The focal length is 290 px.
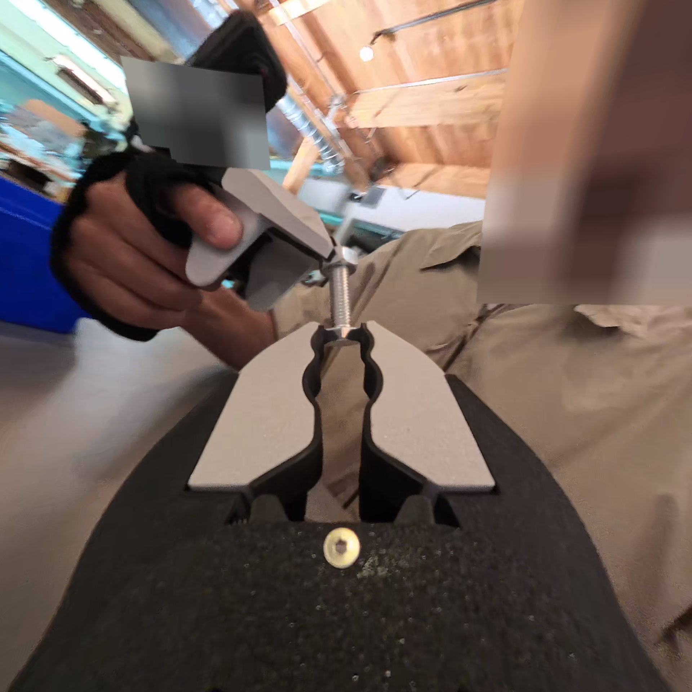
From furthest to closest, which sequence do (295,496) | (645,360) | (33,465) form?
(645,360) → (33,465) → (295,496)

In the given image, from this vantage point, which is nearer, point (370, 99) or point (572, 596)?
point (572, 596)

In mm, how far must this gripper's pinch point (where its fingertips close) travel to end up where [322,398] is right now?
266

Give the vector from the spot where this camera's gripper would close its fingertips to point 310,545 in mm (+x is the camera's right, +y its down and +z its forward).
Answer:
(-5, 43, -94)

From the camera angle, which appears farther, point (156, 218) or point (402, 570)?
point (156, 218)

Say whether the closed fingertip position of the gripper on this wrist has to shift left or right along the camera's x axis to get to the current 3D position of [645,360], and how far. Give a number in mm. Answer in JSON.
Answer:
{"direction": "right", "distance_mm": 280}

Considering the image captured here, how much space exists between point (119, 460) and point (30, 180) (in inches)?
66.96

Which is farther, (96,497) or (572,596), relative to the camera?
(96,497)

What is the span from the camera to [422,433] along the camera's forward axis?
2.91 inches

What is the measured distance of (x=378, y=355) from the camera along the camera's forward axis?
0.339ft

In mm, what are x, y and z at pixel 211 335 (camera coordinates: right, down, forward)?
(-169, -13, 364)

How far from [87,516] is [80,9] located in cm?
741.1

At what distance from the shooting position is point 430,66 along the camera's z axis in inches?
114.24

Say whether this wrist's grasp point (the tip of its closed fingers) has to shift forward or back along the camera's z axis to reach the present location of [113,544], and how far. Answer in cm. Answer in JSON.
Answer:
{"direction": "back", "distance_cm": 9.1}

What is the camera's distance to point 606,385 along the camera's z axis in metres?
0.27

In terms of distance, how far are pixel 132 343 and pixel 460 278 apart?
0.43 meters

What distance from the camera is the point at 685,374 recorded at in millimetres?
254

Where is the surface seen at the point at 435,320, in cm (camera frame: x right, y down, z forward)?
(11.5, -3.3, 37.2)

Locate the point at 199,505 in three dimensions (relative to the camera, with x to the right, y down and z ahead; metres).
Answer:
(-0.030, 0.032, 0.059)

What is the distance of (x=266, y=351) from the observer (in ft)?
0.34

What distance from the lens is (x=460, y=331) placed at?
356 mm

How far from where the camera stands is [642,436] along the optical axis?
245mm

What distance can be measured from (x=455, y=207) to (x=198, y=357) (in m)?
4.11

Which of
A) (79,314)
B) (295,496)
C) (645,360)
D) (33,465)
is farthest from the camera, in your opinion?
(79,314)

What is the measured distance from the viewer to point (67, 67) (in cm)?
169.2

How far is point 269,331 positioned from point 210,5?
3.92 m

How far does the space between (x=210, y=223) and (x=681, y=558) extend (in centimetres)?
36.7
